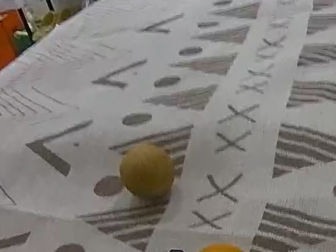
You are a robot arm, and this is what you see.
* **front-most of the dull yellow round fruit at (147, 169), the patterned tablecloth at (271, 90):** dull yellow round fruit
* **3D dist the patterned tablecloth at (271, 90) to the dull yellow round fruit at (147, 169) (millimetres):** 92
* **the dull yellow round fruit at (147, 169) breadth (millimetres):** 28
